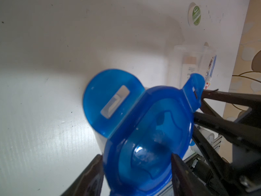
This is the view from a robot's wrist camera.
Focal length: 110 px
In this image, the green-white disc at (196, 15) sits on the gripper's right.
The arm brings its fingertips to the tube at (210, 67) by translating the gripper 26.3 cm to the right, 0.1 cm up and 32.9 cm forward.
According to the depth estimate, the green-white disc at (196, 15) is 29.2 cm from the camera.
